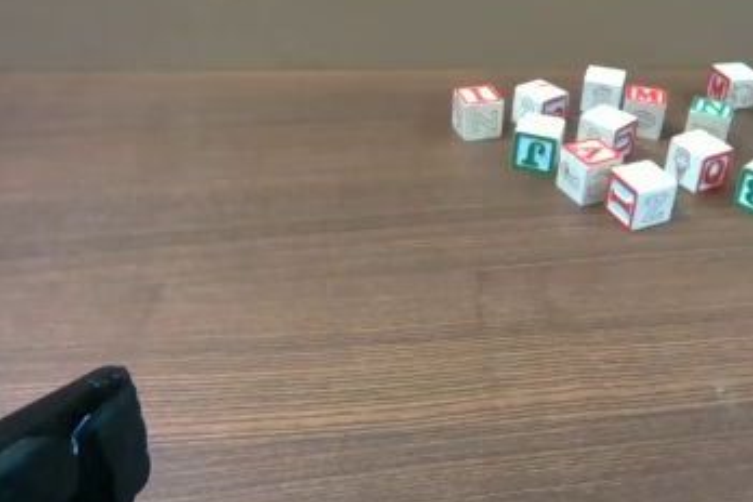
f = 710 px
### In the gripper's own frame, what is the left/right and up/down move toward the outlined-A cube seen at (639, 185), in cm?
Go 9.3 cm to the right and 13.0 cm down.

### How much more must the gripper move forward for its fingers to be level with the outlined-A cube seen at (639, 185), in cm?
About 30.0 cm along the axis.

